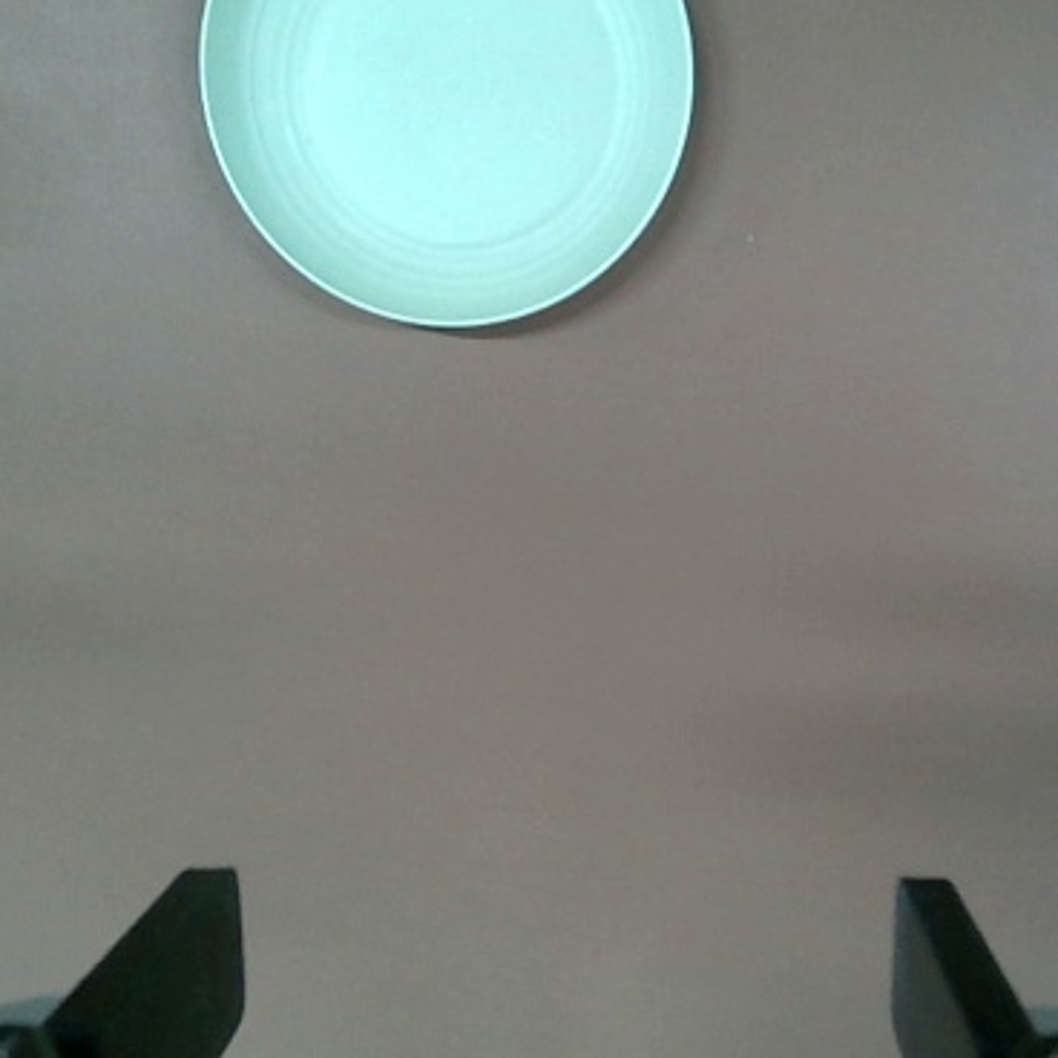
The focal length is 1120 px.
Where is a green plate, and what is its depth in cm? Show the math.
Pixel: (449, 67)
Edge pixels: (202, 69), (691, 69)
Apparent span = 691 − 202 = 489 px
Real span ≈ 22.6 cm
Distance = focal length × real span / apparent span = 1120 × 22.6 / 489 = 51.8 cm
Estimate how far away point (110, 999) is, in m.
0.117
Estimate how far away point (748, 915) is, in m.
0.600
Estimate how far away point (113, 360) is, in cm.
55.3
